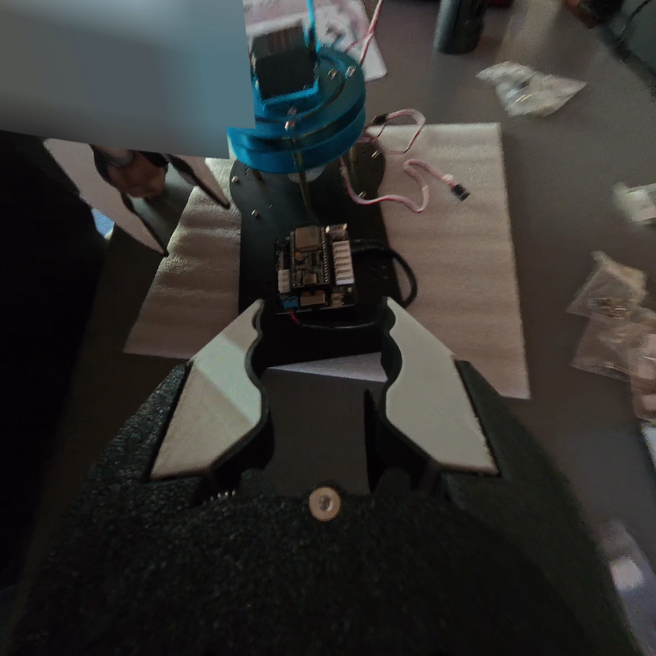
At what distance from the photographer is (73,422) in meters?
0.215

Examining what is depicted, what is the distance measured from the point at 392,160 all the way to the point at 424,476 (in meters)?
0.301

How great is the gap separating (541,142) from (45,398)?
0.496 meters

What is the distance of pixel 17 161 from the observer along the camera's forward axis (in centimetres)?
22.5

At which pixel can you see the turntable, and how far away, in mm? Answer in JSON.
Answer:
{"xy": [301, 117], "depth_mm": 199}

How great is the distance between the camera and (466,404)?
76 mm

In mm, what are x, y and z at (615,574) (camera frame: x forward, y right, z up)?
(147, 153, -131)

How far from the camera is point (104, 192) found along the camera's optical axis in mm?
197

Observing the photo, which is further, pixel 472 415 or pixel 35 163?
pixel 35 163

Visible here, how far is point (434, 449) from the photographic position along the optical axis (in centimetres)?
6.5

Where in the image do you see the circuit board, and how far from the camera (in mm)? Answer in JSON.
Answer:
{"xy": [316, 270], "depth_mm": 196}

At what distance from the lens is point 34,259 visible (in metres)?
0.223

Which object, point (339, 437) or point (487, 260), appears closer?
point (339, 437)

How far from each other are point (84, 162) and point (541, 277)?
13.82 inches

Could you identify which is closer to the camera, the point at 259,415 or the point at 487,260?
the point at 259,415

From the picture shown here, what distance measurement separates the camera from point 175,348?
0.227 m

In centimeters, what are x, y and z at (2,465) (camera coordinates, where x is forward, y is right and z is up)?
(18.3, -21.6, -9.1)

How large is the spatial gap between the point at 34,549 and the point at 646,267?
1.585 ft

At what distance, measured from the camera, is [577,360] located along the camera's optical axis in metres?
0.191
